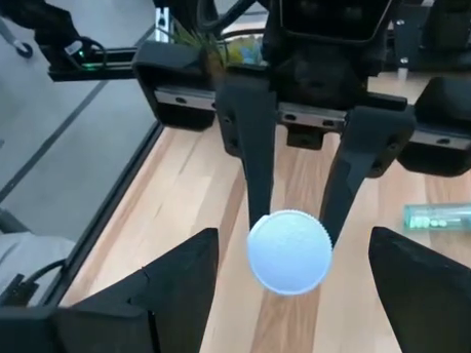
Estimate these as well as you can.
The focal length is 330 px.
1. Find the gripper displacement, left-right and up-down in the camera view, that aligns it with the cap at pixel (288, 240). Report lengths in millimeters. Leave out the unit. Use signs: + is right and down.
(-3, -4)
